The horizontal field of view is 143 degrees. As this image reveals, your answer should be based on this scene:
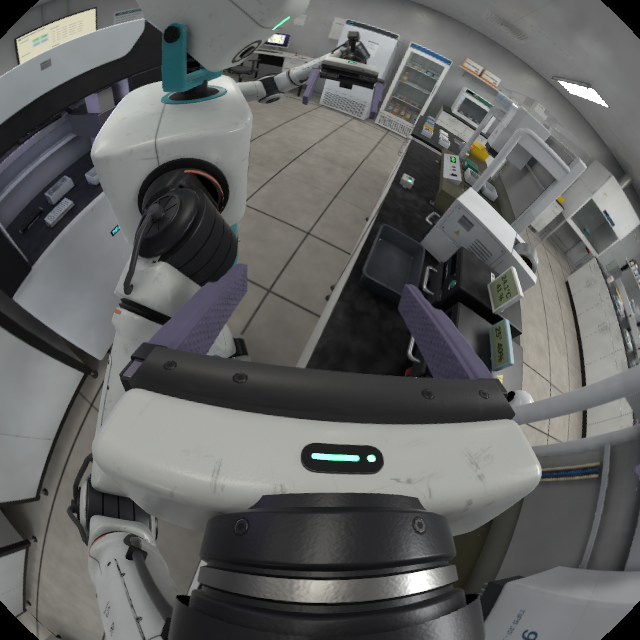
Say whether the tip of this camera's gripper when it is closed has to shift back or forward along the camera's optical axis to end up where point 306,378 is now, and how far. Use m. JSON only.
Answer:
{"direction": "back", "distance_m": 0.130}

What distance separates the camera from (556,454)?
338mm

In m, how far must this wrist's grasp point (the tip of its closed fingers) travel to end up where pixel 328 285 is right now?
1.535

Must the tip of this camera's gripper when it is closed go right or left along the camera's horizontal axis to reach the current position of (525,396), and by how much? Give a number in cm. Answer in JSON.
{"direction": "right", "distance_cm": 37.9}

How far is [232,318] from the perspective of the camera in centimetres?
146.4

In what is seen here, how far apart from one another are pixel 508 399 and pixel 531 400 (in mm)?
49

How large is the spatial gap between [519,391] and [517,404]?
0.032m

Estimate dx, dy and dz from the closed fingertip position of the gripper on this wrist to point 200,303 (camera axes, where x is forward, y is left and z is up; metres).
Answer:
(-0.077, 0.070, -0.018)

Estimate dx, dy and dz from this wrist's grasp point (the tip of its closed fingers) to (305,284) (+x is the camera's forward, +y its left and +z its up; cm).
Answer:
(147.9, 10.1, 20.8)

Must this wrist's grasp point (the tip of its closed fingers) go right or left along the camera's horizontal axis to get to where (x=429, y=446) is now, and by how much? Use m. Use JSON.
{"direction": "right", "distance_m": 0.023}

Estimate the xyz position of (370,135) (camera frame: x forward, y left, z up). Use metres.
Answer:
(3.074, -0.749, 2.738)

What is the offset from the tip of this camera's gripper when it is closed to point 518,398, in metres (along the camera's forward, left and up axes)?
(0.155, -0.364, -0.173)

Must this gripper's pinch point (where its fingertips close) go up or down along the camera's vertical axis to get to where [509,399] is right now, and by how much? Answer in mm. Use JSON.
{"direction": "down", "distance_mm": 176}

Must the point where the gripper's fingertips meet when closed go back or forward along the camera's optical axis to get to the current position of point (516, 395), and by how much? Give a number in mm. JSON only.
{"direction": "forward", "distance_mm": 163}

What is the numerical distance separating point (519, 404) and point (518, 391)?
3.3 cm

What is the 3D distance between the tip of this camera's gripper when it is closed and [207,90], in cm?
35.0

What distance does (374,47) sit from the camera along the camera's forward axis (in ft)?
6.937

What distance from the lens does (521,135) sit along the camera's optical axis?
21.85 inches

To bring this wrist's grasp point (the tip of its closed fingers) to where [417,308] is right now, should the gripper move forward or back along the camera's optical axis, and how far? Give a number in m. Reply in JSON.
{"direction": "back", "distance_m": 0.033}

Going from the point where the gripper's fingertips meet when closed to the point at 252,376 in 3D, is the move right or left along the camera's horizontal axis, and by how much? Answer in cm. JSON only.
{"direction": "left", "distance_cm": 2.5}
